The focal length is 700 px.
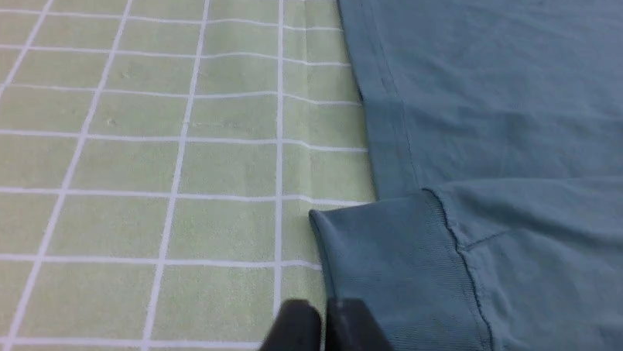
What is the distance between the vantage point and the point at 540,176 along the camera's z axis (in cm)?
34.3

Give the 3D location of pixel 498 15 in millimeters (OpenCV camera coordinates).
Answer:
(122, -104, 458)

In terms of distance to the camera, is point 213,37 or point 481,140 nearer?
point 481,140

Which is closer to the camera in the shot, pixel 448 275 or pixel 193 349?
pixel 193 349

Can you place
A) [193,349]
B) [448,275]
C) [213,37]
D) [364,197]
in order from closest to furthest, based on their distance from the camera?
[193,349] < [448,275] < [364,197] < [213,37]

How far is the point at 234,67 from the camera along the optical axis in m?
0.395

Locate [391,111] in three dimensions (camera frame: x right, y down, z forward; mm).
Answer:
(43, -34, 373)

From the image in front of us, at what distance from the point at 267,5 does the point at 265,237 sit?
0.670 ft

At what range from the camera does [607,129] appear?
0.374 meters

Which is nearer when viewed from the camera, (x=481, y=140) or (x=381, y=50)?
(x=481, y=140)

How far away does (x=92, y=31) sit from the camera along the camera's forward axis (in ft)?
1.355

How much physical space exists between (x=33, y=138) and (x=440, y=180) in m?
0.197

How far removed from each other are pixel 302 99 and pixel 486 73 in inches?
4.42

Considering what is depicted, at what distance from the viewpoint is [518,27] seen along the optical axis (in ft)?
1.473

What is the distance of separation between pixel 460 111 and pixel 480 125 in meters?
0.014

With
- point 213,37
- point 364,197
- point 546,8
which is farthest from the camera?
point 546,8

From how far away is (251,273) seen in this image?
0.931 ft

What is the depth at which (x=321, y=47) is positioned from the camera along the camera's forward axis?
41.9cm

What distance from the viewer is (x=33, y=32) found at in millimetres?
407

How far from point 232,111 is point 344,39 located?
100 mm

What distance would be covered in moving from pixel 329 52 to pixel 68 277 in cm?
20.9

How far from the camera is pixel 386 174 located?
0.335m

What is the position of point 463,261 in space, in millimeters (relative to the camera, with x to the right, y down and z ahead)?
(64, 36, 293)
